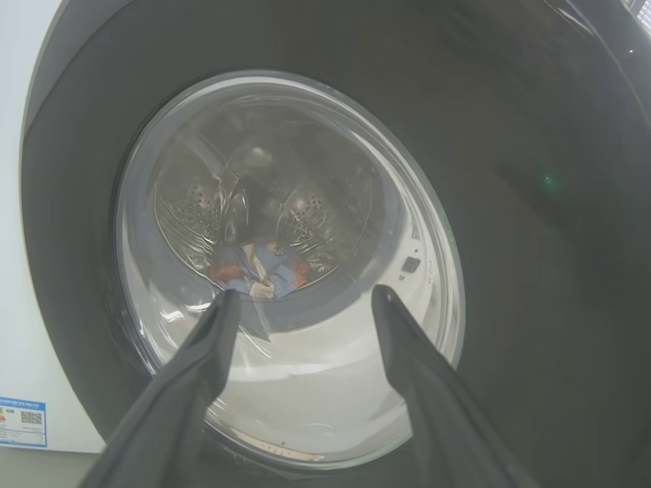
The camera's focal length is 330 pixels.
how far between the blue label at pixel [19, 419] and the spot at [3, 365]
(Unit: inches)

About 4.3 inches

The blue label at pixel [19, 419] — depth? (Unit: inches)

About 16.8 inches

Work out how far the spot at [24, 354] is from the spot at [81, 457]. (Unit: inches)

About 8.9 inches

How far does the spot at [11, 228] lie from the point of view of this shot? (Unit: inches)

About 11.9 inches

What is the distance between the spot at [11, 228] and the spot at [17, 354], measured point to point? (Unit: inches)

About 7.0 inches

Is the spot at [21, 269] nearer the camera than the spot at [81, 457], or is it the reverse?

The spot at [21, 269]

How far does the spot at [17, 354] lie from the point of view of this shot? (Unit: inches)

About 14.7 inches

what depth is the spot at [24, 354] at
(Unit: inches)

About 14.8 inches

